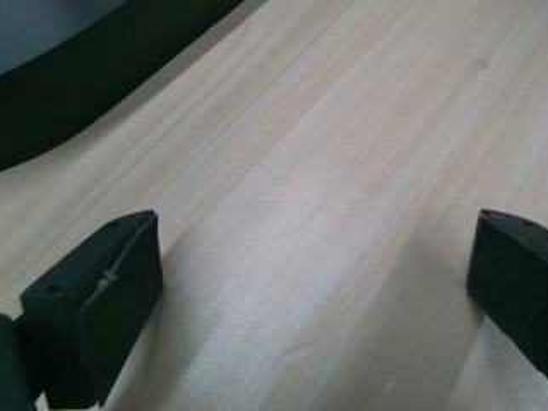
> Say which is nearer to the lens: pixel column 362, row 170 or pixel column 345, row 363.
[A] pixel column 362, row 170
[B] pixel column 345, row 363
B
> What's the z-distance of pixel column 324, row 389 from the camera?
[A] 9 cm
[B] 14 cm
A
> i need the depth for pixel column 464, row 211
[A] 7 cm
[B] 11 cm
B
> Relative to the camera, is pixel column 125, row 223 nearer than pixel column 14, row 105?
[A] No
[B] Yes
B
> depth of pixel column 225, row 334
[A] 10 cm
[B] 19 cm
A
